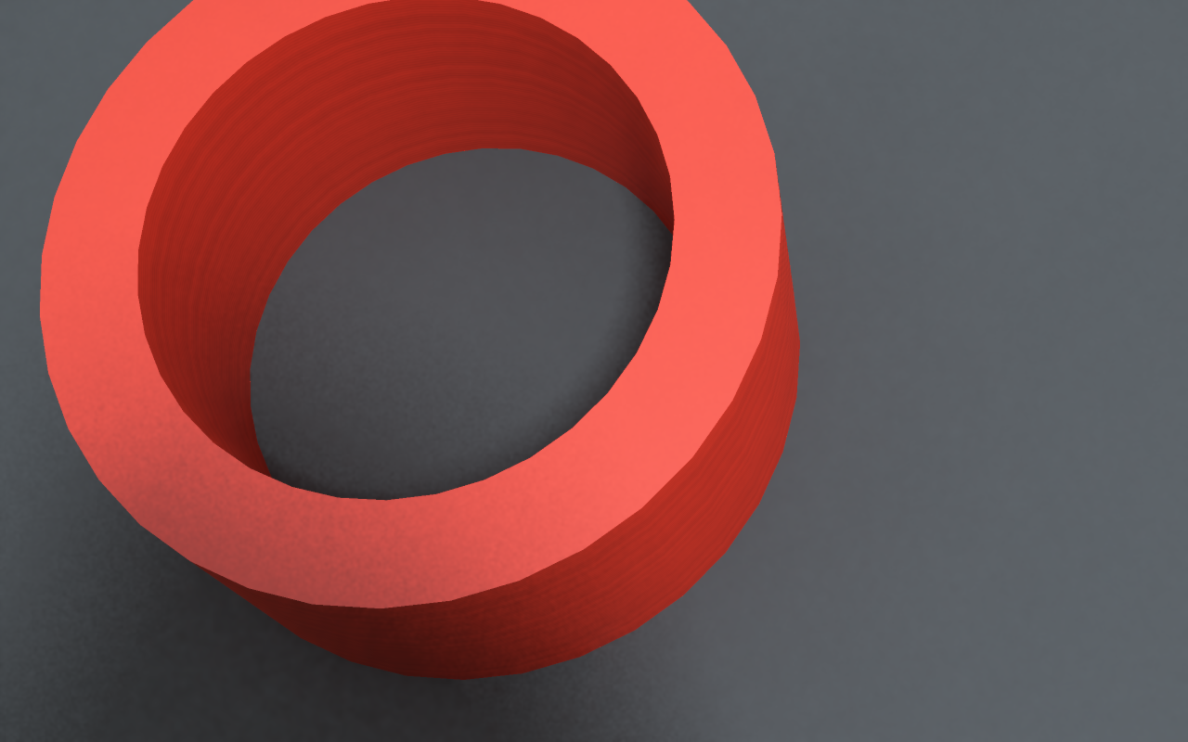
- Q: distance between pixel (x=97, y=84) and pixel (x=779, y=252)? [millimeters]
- My estimate is 145 millimetres.
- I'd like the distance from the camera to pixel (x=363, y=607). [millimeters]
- That's 235 millimetres.
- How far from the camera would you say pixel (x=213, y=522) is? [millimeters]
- It's about 242 millimetres away.
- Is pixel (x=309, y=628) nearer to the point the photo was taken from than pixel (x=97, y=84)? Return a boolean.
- true
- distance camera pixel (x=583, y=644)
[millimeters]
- That's 272 millimetres.
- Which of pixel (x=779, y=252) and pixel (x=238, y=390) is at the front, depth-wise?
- Pixel (x=779, y=252), I think.
